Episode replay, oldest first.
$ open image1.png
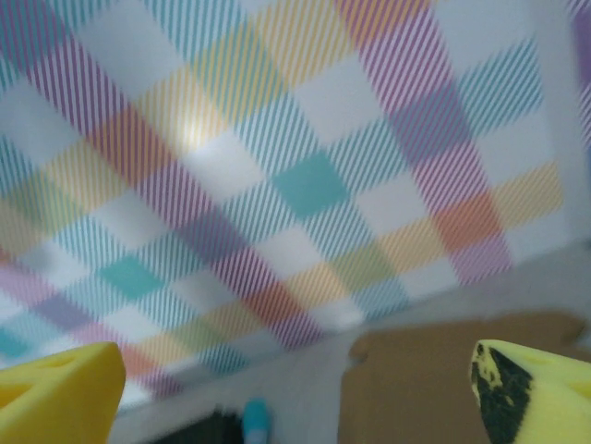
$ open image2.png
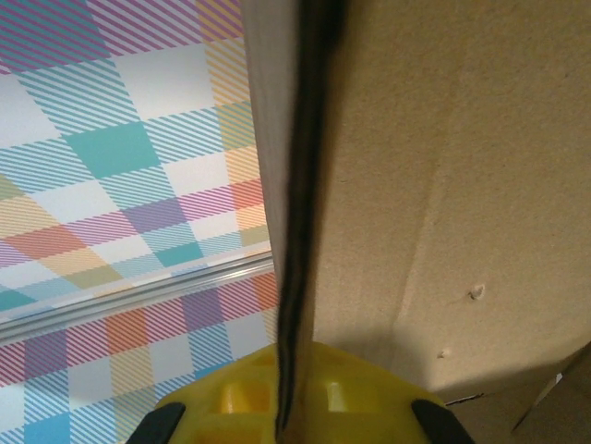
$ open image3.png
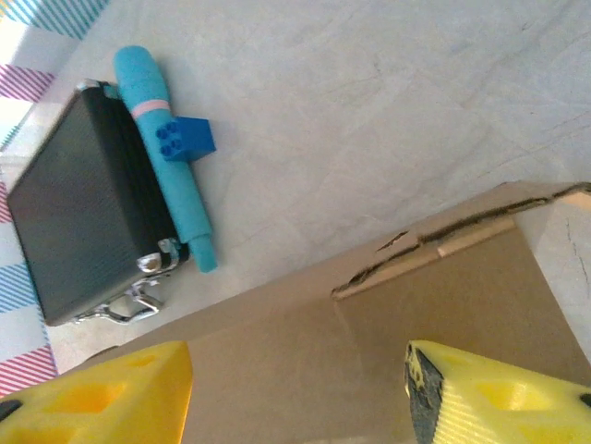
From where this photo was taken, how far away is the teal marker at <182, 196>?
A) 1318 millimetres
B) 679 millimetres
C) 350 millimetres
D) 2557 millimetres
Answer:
C)
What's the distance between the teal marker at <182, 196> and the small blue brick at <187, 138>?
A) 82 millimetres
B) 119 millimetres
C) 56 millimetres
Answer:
C)
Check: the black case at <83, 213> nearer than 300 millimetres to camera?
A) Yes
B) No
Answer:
B)
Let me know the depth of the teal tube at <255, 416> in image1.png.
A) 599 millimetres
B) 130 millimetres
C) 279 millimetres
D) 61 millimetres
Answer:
A)
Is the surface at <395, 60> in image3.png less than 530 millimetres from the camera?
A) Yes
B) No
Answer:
A)
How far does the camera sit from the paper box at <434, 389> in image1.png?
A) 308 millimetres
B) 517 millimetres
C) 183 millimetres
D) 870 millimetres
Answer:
B)
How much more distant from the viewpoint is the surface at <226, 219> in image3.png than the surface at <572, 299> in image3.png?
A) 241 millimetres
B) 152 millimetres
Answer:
B)
